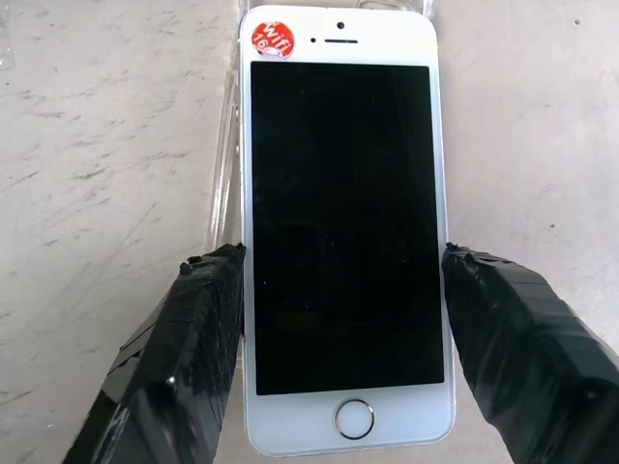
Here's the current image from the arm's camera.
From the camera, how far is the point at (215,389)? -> 2.8 inches
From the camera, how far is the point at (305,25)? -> 4.0 inches
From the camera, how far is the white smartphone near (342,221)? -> 3.9 inches
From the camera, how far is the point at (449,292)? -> 3.8 inches
